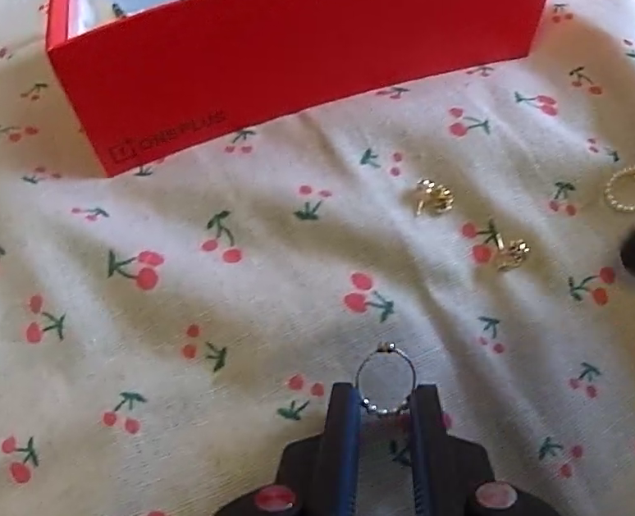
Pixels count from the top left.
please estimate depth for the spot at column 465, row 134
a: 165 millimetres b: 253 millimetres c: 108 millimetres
a: 165 millimetres
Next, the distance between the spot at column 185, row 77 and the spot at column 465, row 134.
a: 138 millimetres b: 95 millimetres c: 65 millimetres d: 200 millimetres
b: 95 millimetres
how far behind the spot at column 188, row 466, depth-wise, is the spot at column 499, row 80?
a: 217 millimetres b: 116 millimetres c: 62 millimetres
c: 62 millimetres
